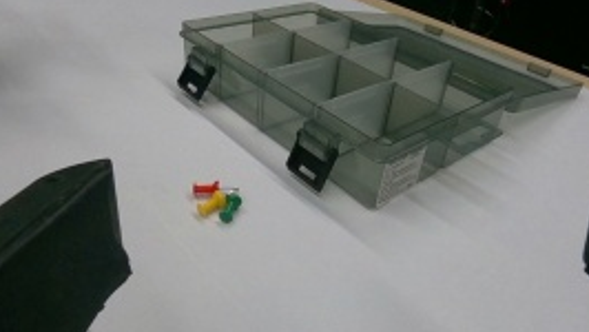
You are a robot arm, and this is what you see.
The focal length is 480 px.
Q: The spot at pixel 249,47 vs the spot at pixel 532,291: is the first one nearer the camera?
A: Yes B: No
A: B
Q: Estimate the real-world distance between the spot at pixel 532,291 and the spot at pixel 490,89.
A: 14.6 cm B: 29.6 cm
A: A
Q: Is the separation between the spot at pixel 490,89 and the camera under 60 cm?
A: No B: Yes
A: B
Q: Pick the nearer of the spot at pixel 129,206 and the spot at pixel 178,21.
A: the spot at pixel 129,206 B: the spot at pixel 178,21
A: A
